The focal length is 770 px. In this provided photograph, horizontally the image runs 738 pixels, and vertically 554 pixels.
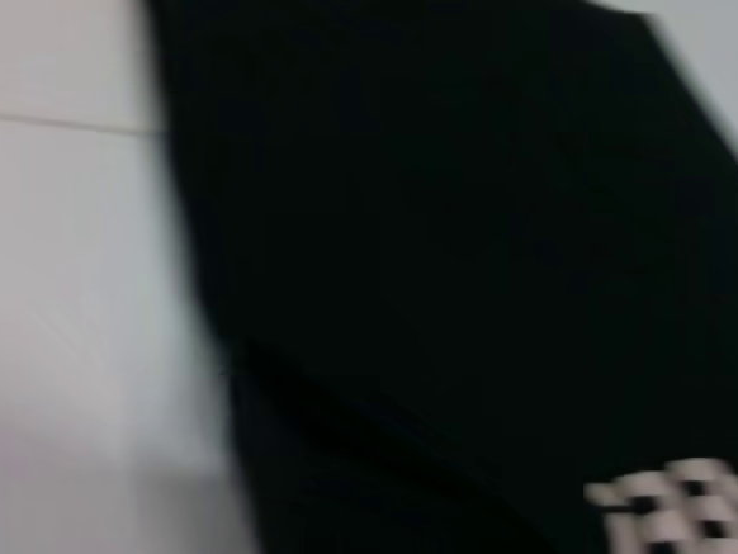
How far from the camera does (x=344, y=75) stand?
447 millimetres

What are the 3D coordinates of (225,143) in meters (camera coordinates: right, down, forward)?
(-0.068, -0.063, 0.368)

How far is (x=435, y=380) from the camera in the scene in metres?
0.337

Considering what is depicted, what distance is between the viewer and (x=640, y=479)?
1.202 ft

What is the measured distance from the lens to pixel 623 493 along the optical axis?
13.97 inches

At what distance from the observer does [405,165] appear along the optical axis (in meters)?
0.423

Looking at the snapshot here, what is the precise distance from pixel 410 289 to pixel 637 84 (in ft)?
1.241

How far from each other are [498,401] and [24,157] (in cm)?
22.6

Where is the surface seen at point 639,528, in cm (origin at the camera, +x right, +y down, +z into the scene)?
(12.1, 11.2, 34.7)

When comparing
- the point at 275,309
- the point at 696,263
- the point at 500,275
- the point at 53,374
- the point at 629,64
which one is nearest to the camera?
the point at 53,374

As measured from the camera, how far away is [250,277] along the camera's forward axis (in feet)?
1.069

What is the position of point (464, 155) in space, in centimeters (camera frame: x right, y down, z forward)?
(5.7, -7.2, 45.8)

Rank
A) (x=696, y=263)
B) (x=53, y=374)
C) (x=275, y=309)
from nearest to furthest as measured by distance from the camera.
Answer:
(x=53, y=374) < (x=275, y=309) < (x=696, y=263)

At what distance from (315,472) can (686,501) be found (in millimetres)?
198

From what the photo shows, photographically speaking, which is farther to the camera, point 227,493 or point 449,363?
point 449,363

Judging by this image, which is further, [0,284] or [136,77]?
[136,77]

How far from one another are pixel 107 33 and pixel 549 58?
0.342 metres

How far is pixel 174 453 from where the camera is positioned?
0.269 m

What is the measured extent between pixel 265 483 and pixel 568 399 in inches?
6.56

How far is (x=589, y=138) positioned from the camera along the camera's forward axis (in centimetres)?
54.5

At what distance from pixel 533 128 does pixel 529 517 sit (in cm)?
28.4

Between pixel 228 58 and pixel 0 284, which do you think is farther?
pixel 228 58

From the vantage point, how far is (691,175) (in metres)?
0.587
